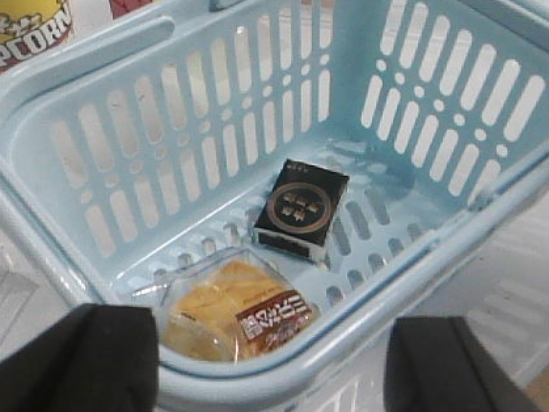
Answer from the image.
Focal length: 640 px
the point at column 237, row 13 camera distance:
41cm.
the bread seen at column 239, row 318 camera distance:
37cm.
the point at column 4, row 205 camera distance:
29cm.
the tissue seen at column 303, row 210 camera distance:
48cm.
